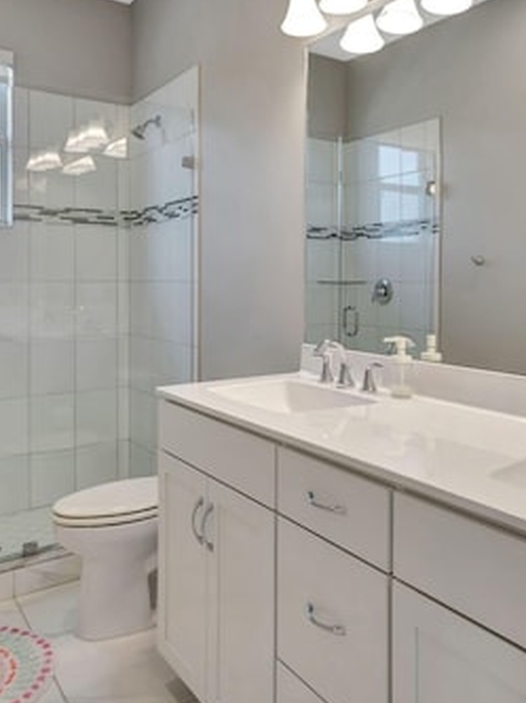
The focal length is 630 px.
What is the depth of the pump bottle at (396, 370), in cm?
172.3
